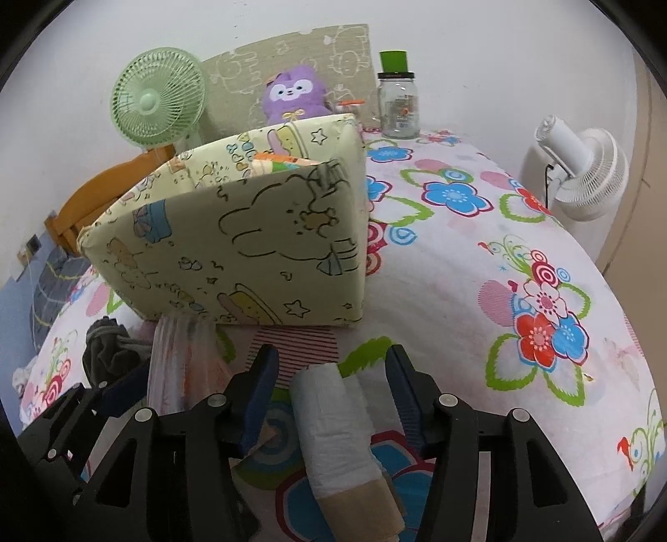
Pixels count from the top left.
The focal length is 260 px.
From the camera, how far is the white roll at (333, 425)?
about 4.0 inches
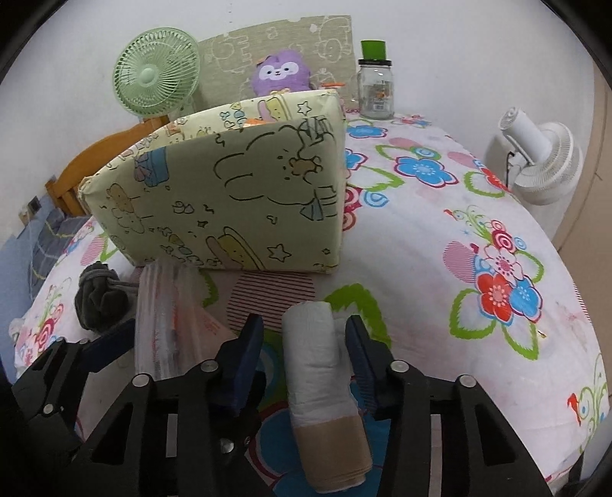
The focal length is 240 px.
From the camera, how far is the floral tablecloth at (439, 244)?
about 6.5 inches
